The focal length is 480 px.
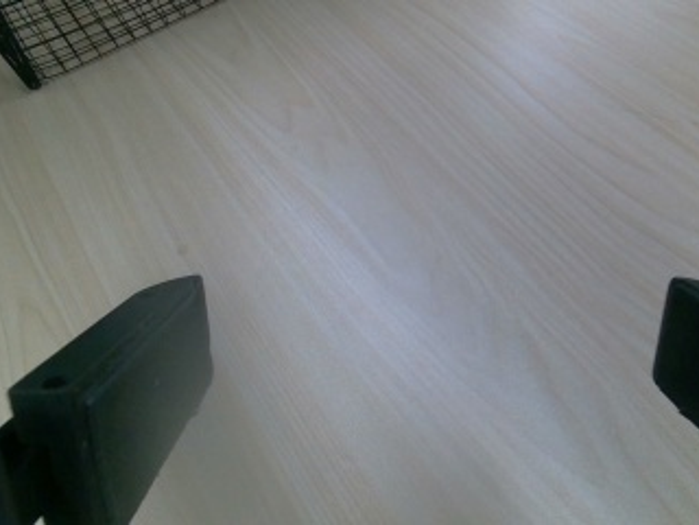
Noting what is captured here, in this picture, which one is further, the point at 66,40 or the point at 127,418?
the point at 66,40

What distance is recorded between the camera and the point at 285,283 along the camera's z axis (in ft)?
0.782

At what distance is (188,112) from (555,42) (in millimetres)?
239

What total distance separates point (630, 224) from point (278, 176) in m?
0.189

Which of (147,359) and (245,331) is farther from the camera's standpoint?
(245,331)

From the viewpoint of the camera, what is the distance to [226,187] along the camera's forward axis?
273mm

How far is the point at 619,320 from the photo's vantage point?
0.679ft

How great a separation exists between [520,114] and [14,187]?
0.985 ft

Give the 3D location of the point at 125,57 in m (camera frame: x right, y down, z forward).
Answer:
(-0.154, -0.141, 0.339)

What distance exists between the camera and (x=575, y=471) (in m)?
0.181

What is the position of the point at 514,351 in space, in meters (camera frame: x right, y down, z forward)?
(0.074, 0.039, 0.207)

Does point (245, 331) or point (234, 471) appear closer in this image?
point (234, 471)

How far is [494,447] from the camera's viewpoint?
189 mm

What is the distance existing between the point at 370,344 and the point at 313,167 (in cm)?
11.0

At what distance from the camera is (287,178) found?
0.886 ft

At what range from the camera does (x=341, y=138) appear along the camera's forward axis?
0.279m

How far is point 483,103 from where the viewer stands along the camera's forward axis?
279 millimetres

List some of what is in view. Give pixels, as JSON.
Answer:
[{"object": "wire basket", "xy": [66, 33]}]
